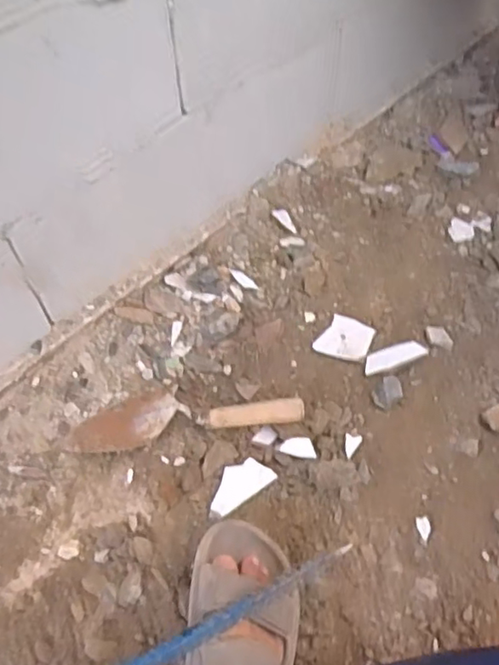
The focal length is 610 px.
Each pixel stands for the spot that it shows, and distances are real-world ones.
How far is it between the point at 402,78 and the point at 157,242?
1.943ft

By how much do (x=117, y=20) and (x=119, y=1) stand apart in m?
0.019

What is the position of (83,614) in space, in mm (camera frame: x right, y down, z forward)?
(-178, 303, 673)

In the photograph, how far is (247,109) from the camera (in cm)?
87.3

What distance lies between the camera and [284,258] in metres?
0.940

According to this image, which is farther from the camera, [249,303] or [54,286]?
[249,303]

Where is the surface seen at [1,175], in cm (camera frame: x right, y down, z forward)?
(-25.9, -16.4, 64.0)

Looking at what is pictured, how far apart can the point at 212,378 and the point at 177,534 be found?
0.208 meters

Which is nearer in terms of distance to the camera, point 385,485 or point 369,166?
point 385,485

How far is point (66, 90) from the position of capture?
63.7 centimetres

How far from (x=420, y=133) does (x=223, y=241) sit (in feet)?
1.427

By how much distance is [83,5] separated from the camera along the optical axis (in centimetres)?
59.2

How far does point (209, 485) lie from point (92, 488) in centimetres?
14.1

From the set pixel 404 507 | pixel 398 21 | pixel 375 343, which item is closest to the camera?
pixel 404 507

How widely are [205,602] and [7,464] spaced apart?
0.313 meters

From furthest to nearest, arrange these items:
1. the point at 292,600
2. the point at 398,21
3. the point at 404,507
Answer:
the point at 398,21, the point at 404,507, the point at 292,600

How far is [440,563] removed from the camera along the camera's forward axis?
0.703m

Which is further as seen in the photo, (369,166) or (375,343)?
(369,166)

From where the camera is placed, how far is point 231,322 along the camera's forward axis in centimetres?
86.7

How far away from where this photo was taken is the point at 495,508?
0.732 meters

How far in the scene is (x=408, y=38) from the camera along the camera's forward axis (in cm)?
108.0

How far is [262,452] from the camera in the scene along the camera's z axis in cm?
76.3

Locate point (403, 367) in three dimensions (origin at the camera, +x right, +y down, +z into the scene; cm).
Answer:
(20.9, 4.8, 82.4)
